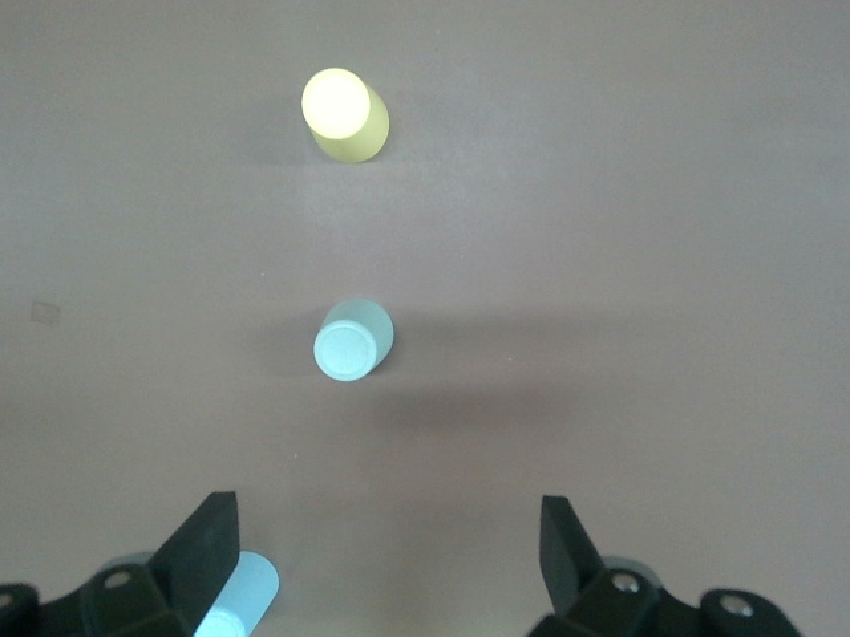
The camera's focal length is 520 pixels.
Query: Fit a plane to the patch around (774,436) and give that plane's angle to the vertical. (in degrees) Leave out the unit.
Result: 90
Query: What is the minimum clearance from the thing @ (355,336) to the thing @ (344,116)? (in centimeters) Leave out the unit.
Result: 13
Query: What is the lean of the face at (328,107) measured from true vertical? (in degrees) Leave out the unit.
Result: 85
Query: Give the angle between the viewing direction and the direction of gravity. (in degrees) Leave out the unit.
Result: 9
